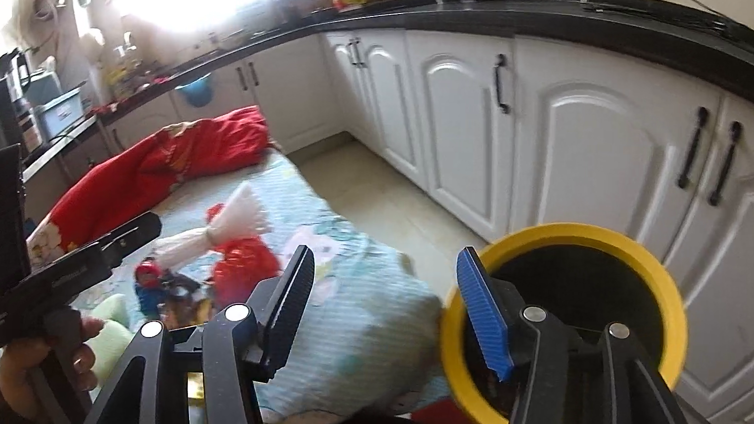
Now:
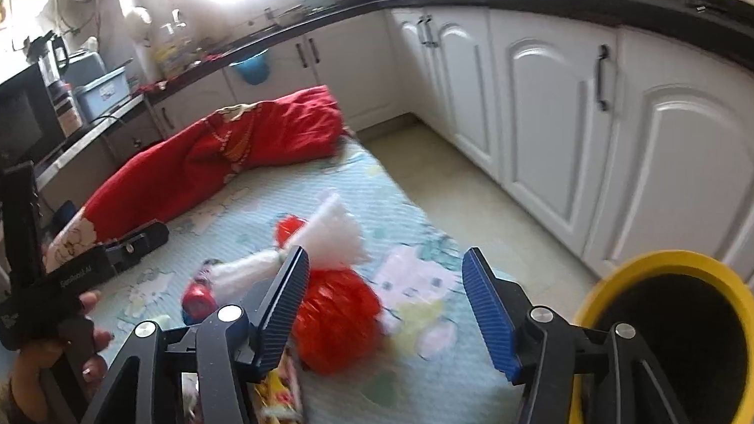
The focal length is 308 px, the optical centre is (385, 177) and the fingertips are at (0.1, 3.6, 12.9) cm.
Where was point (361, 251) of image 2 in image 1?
[263, 224]
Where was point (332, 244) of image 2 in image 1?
[242, 217]
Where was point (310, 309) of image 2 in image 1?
[226, 264]
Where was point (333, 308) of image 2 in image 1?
[242, 263]
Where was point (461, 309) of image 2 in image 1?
[342, 267]
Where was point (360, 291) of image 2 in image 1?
[262, 253]
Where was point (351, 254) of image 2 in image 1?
[255, 226]
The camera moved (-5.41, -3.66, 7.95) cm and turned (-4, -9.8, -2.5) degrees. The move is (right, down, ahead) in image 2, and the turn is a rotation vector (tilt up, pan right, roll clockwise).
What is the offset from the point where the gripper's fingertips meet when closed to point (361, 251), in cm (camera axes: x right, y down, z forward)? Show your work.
In image 1: (263, 224)
Lens distortion: small
Without the rotation = (263, 224) rotated by (4, 9.8, 2.5) degrees = (320, 196)
Shift in y = 196 - 251 = -55 px
Pixels from centre = 196 - 177 = 19 px
Depth = (focal length · move down - pixels from centre · move ahead) / shift = (308 · (-3.66) - 19 · 7.95) / (-55) = (-1127.28 - 151.05) / (-55) = -1278.33 / (-55) = 23.2 cm
Right of the camera ≈ -1.8 cm
Down from the camera ≈ 5.8 cm
From the fingertips = (right, down, depth) - fingertips = (-1.8, 5.8, 23.2) - (0.1, 3.6, 12.9) = (-1.9, 2.2, 10.3) cm
Would the fingertips close on that exact spot? no
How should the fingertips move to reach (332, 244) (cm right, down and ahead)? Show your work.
In image 1: (242, 217)
Lens distortion: small
Without the rotation = (242, 217) rotated by (4, 9.8, 2.5) degrees = (301, 189)
Shift in y = 189 - 244 = -55 px
Pixels from centre = 189 - 177 = 12 px
Depth = (focal length · move down - pixels from centre · move ahead) / shift = (308 · (-3.66) - 12 · 7.95) / (-55) = (-1127.28 - 95.4) / (-55) = -1222.68 / (-55) = 22.2 cm
Right of the camera ≈ -4.0 cm
Down from the camera ≈ 5.1 cm
From the fingertips = (right, down, depth) - fingertips = (-4.0, 5.1, 22.2) - (0.1, 3.6, 12.9) = (-4.1, 1.5, 9.3) cm
Would the fingertips close on that exact spot? no
